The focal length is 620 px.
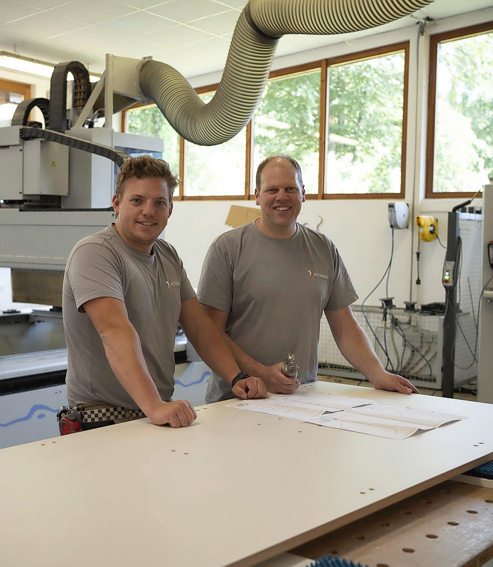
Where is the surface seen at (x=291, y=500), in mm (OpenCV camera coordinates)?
(75, 365, 1046)

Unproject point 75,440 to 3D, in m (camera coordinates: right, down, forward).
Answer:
(-0.38, 0.35, 1.38)

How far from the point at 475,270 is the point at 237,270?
3.46m

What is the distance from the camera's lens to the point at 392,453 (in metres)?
1.31

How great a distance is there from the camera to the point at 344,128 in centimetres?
594

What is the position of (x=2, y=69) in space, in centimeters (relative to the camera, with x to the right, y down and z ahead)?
(-272, -239, 694)

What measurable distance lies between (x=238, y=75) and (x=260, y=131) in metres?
3.13

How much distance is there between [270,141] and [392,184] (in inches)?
60.0

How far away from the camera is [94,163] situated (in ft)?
9.99

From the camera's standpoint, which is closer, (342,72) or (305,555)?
(305,555)

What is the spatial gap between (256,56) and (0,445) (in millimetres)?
2447

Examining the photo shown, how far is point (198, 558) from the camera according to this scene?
2.75ft

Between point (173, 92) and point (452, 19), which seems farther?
point (452, 19)

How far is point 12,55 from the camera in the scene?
6.50 m

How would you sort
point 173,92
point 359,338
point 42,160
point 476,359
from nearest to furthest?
1. point 359,338
2. point 42,160
3. point 173,92
4. point 476,359

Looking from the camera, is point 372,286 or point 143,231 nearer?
point 143,231

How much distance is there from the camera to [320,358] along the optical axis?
5.93 m

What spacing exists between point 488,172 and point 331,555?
4755 mm

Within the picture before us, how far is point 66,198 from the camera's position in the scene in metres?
3.14

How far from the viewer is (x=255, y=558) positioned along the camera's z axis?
0.86 metres

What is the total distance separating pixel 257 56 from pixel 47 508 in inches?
120

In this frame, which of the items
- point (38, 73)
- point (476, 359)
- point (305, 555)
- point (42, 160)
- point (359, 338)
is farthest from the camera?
point (38, 73)

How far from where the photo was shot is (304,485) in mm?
1118
